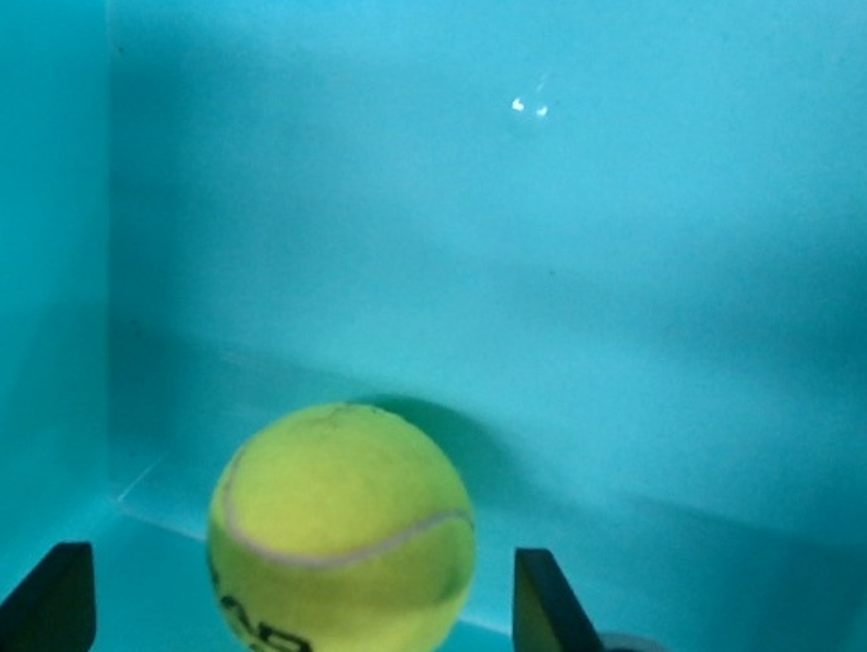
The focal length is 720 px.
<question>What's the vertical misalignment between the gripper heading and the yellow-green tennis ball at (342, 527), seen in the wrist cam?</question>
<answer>Up: 1.2 cm</answer>
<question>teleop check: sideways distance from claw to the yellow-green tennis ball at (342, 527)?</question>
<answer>Right: 0.8 cm</answer>
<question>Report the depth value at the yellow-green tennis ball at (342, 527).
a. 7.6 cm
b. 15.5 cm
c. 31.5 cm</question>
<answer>b</answer>
